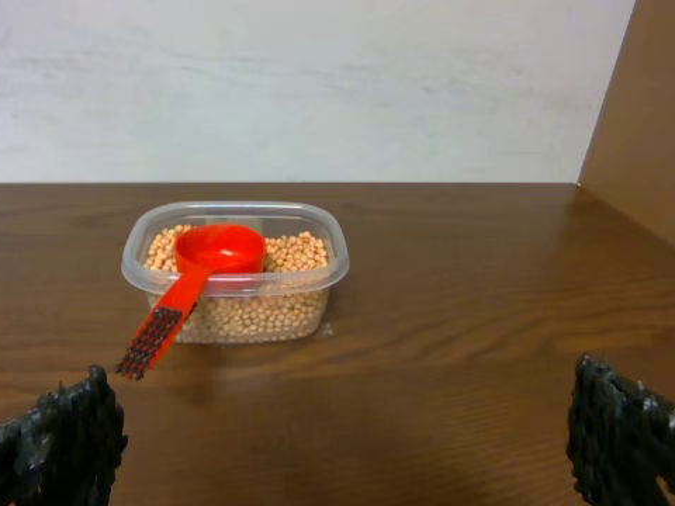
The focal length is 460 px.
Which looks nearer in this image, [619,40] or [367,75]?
[367,75]

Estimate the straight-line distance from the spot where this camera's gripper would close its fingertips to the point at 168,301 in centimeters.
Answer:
19.3

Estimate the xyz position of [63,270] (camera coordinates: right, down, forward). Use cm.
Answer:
(-24.7, 1.6, 40.8)

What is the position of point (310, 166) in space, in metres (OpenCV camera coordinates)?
(-0.037, -0.115, 0.610)

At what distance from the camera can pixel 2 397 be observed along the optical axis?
28.8cm

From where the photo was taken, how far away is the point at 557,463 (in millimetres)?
276

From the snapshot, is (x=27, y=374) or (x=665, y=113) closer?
(x=27, y=374)

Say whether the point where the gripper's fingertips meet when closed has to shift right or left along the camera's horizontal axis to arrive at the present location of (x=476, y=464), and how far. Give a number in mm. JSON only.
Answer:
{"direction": "right", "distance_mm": 83}

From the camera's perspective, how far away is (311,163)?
609mm

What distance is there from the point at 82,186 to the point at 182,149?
132 millimetres

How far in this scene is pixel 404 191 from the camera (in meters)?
0.618

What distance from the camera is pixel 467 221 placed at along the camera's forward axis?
0.555 metres

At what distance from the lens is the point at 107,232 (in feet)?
1.539

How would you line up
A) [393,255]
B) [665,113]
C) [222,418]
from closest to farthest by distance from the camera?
[222,418] → [393,255] → [665,113]

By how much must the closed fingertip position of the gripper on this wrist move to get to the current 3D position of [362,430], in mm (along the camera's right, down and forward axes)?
(16, 77, 192)

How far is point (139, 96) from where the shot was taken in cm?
52.3

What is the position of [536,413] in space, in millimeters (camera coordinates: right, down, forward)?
(134, 109, 307)

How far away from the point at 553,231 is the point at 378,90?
27.6 centimetres

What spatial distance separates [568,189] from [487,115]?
17.6 centimetres

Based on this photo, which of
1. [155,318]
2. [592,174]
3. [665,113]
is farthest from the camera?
[592,174]

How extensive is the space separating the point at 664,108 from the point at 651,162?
0.212 feet

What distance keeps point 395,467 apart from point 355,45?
0.467 m

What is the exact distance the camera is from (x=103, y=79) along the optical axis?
506 mm

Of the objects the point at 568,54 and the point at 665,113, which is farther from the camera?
the point at 568,54

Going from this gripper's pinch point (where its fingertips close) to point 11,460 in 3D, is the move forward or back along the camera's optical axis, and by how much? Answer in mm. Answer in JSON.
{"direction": "back", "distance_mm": 26}

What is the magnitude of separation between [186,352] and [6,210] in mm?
325

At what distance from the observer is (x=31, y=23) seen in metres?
0.465
